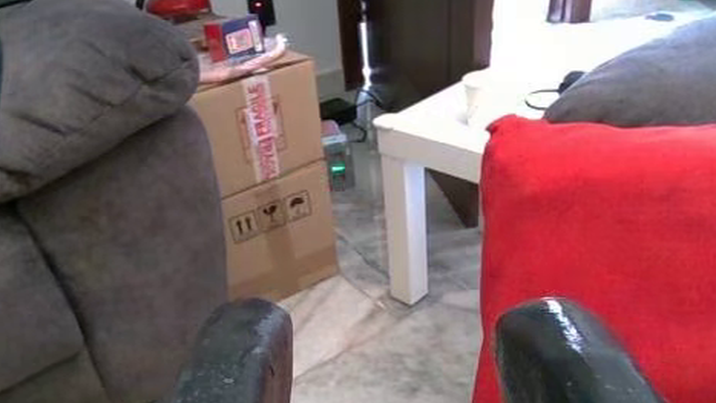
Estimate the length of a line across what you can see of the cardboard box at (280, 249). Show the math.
Physical span ≈ 19.8 cm
Endpoints: (275, 181), (284, 296)
Span in the image = √((284 − 275)² + (296 − 181)²) = 115 px
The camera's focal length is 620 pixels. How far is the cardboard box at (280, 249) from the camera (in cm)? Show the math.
Distance from the camera = focal length × physical span / span in the image = 620 × 19.8 / 115 = 106.7 cm
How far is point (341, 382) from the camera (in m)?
0.904
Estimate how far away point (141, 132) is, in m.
0.649
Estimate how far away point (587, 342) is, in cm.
8.1
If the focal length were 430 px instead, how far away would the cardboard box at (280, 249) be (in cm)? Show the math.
Distance from the camera = focal length × physical span / span in the image = 430 × 19.8 / 115 = 74.0 cm
